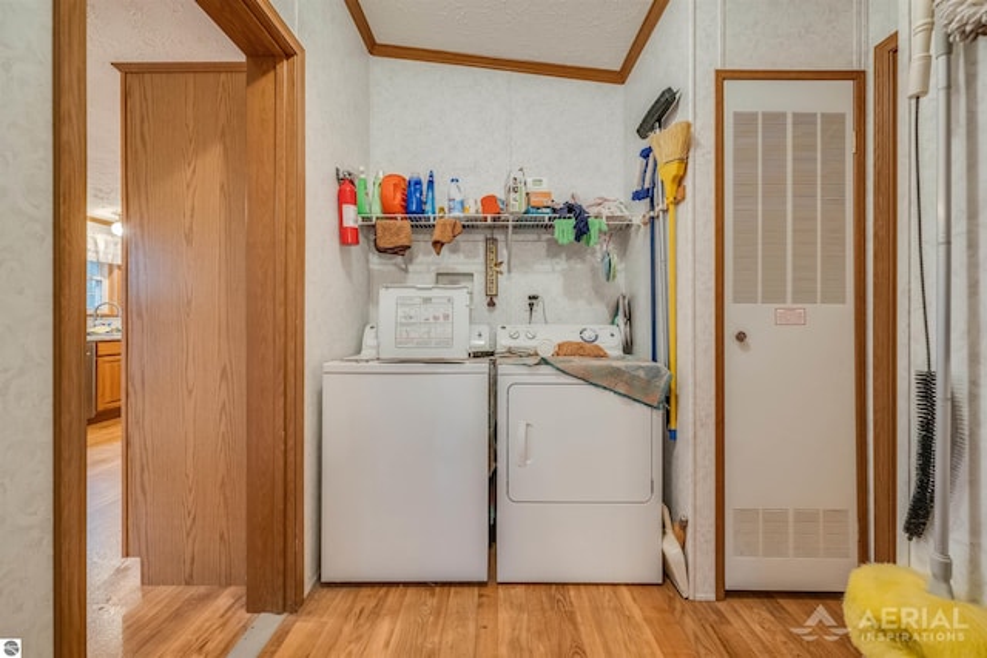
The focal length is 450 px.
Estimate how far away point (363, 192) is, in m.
2.334
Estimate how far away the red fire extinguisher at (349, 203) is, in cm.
219.9
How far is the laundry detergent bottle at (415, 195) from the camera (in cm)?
247.5
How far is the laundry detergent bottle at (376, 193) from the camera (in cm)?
238.1
